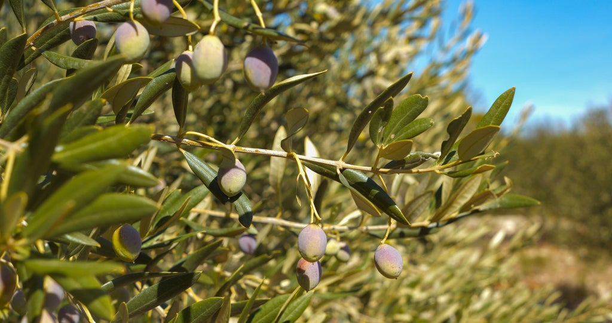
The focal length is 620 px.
**Find the depth of the purple-blushed olive located at (209, 59).**
The camera is separated from the purple-blushed olive located at (209, 59) by 0.27 meters.

**Find the depth of the purple olive located at (260, 68).**
The camera is separated from the purple olive located at (260, 68) by 0.29 meters.

**Find the depth of the narrow green leaf located at (106, 212).**
The camera is separated from the narrow green leaf located at (106, 212) by 0.22 meters.

**Find the depth of the shaded leaf located at (268, 98).**
The camera is separated from the shaded leaf located at (268, 98) by 0.32 meters.

**Give me the width of the narrow green leaf located at (106, 212), please.**
Edge to edge, the narrow green leaf located at (106, 212) spans 0.01 meters.

